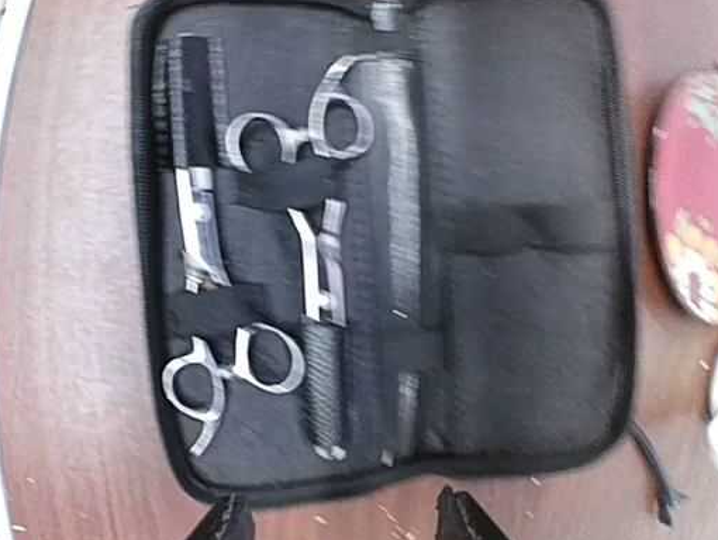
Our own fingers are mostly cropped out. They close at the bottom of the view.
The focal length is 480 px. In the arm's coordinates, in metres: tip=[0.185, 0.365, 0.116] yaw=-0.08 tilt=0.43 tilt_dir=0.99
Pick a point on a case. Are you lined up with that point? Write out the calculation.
Case: pixel (486, 361)
Where the gripper would land: (292, 389)
Gap right in the image ≈ 0.083 m
Gap up in the image ≈ 0.007 m
Image right, in the arm's axes = (cos(yaw), sin(yaw)) = (cos(-0.08), sin(-0.08)) = (0.997, -0.080)
Image up, in the arm's axes = (-sin(yaw), cos(yaw)) = (0.080, 0.997)
Move = gap right * image right + gap up * image up = 0.083 * (0.997, -0.080) + 0.007 * (0.080, 0.997) = (0.083, 0.000) m
Goal = tip + move = (0.185, 0.365) + (0.083, 0.000) = (0.268, 0.365) m
Distance to move = sqrt(0.083^2 + 0.000^2) = 0.083 m
Lined up (within 0.02 m)? 0.083 >= 0.02, so no
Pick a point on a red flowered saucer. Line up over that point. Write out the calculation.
Red flowered saucer: pixel (714, 182)
Where the gripper would land: (292, 389)
Gap right in the image ≈ 0.266 m
Gap up in the image ≈ 0.096 m
Image right, in the arm's axes = (cos(yaw), sin(yaw)) = (cos(-0.08), sin(-0.08)) = (0.997, -0.080)
Image up, in the arm's axes = (-sin(yaw), cos(yaw)) = (0.080, 0.997)
Move = gap right * image right + gap up * image up = 0.266 * (0.997, -0.080) + 0.096 * (0.080, 0.997) = (0.273, 0.074) m
Goal = tip + move = (0.185, 0.365) + (0.273, 0.074) = (0.458, 0.439) m
Distance to move = sqrt(0.273^2 + 0.074^2) = 0.283 m
Lined up to begin with (within 0.02 m)? 0.283 >= 0.02, so no
